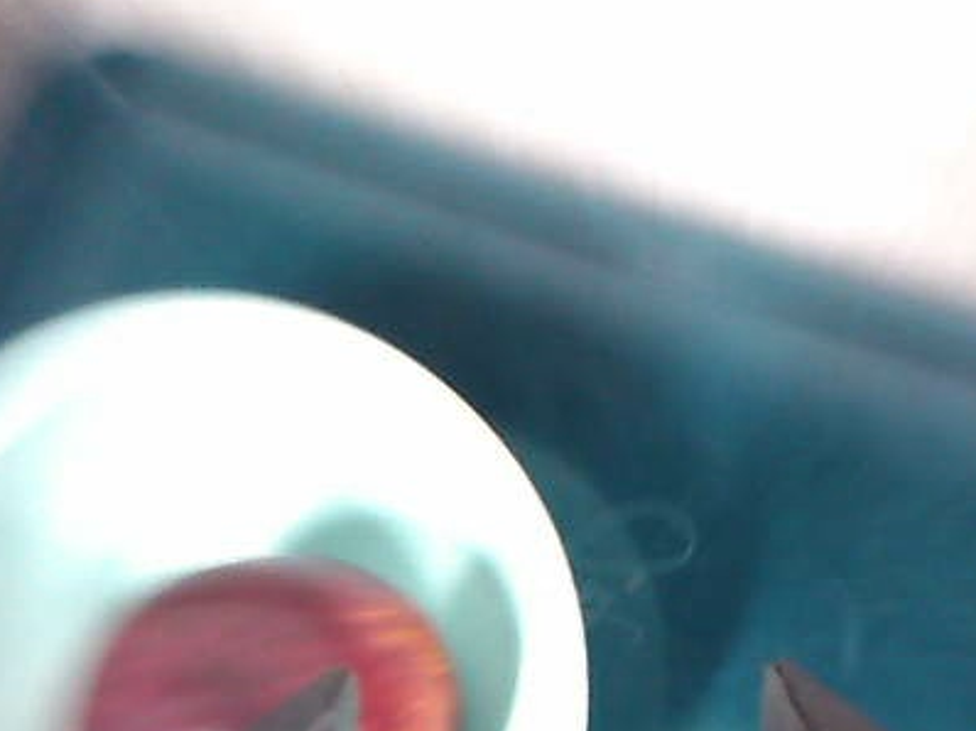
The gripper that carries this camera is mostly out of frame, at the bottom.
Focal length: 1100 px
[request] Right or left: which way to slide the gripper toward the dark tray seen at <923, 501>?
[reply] right
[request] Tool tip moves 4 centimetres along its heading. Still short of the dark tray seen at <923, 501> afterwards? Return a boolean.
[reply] true
